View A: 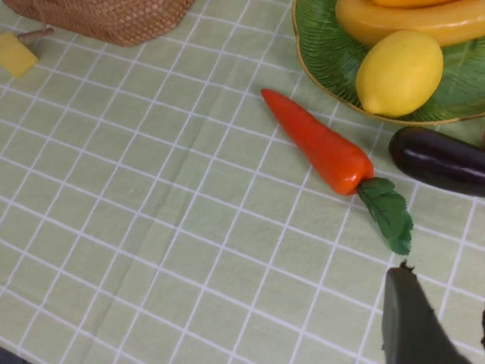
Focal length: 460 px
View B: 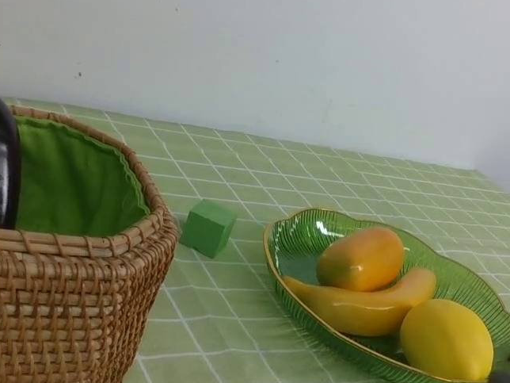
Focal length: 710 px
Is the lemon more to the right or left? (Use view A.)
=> right
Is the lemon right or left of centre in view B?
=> right
